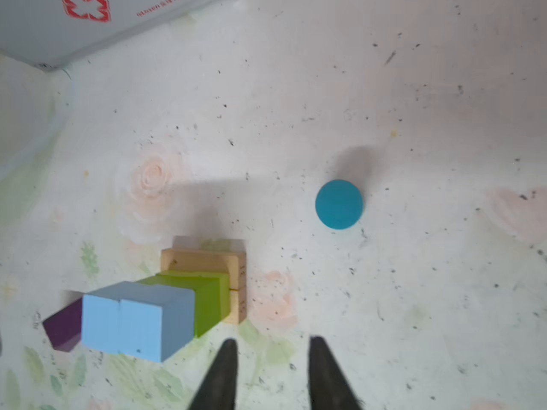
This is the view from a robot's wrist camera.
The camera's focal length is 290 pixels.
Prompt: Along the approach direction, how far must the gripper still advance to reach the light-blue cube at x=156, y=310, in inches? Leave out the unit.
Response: 2.0

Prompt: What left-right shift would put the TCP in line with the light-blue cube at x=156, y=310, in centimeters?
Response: left: 6.0

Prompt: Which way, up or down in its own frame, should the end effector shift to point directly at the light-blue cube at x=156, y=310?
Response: down

